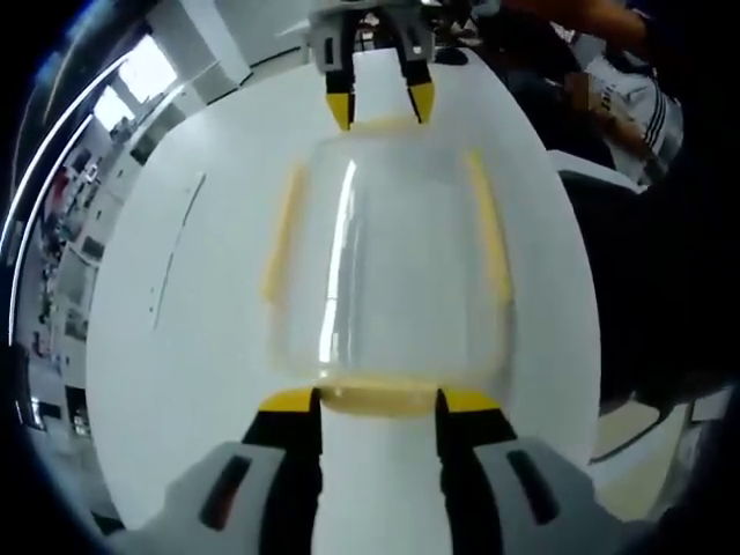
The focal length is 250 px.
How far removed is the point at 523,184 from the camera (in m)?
0.228

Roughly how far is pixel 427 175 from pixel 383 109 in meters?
0.165

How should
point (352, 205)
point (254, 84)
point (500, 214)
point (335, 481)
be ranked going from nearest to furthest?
point (335, 481) < point (500, 214) < point (352, 205) < point (254, 84)

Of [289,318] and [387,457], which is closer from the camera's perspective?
[387,457]

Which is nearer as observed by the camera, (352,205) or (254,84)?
(352,205)

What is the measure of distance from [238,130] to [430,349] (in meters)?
0.543

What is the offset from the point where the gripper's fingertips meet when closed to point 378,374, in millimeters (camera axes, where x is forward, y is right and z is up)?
(67, 6, -30)

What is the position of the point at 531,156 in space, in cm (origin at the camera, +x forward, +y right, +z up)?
(24.0, 20.4, 15.6)

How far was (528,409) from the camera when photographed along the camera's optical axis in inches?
6.06

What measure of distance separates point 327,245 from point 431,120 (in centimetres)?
23.3

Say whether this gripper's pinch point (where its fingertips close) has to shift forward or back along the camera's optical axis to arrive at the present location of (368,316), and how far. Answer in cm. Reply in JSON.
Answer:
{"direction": "forward", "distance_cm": 8.5}

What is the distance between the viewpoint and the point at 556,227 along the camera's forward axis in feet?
0.668

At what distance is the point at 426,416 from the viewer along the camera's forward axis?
0.171 m

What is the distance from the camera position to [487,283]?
200 mm

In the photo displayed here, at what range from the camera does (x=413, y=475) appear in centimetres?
15.3

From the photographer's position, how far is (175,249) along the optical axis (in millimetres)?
301

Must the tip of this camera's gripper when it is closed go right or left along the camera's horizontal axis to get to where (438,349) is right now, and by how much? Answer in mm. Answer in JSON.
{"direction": "right", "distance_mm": 56}

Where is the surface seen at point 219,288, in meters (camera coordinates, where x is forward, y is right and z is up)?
(0.252, -0.188, -0.014)

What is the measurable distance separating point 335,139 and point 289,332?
0.263m

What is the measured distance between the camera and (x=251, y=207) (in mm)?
287

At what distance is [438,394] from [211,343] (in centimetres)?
25.5

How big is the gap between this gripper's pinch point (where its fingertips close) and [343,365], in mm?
82

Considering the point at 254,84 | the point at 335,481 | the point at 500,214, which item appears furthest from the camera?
the point at 254,84

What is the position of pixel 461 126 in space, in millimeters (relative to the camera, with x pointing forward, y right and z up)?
(274, 121, 207)

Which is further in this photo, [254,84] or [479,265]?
[254,84]

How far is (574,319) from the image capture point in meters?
0.170

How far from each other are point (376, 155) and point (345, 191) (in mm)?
65
